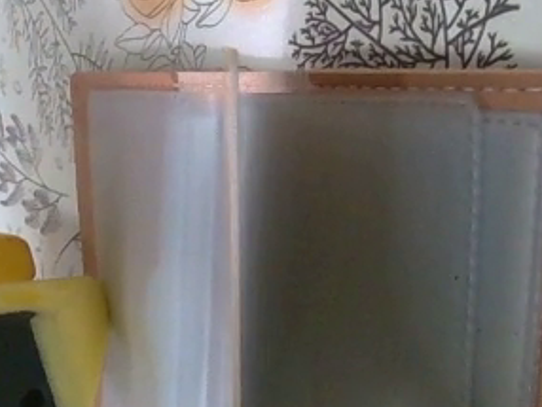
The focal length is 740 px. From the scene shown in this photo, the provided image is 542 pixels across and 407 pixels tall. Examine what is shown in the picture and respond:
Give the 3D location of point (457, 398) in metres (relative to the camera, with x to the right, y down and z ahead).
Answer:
(0.024, 0.025, 0.097)

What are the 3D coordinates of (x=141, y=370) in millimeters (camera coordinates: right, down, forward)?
(-29, 37, 165)

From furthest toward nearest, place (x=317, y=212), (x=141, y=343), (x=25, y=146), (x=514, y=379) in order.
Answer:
(x=25, y=146) → (x=141, y=343) → (x=317, y=212) → (x=514, y=379)

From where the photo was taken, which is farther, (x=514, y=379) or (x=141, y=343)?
(x=141, y=343)

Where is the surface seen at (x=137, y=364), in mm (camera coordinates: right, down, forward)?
(-30, 36, 167)

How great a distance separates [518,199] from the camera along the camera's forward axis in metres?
0.087

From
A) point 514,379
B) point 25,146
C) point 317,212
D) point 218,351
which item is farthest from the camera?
point 25,146

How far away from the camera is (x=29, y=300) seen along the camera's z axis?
0.163 metres

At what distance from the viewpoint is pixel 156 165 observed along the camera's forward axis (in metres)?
0.149

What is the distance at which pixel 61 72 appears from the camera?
0.726ft

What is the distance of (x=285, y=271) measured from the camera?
0.404ft

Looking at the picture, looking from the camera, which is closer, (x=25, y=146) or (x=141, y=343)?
(x=141, y=343)

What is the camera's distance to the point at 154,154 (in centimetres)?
14.9

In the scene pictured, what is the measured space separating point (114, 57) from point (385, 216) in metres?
0.111

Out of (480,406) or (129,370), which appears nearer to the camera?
(480,406)

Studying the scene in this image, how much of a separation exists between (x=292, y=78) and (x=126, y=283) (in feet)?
0.229

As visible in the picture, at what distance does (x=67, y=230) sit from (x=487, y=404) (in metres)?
0.159

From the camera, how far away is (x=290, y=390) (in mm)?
124

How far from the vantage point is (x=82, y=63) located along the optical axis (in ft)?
0.685

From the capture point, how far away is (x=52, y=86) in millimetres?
229

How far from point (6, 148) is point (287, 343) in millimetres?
181

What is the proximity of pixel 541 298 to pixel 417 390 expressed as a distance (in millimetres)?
24

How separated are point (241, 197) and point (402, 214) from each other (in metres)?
0.040
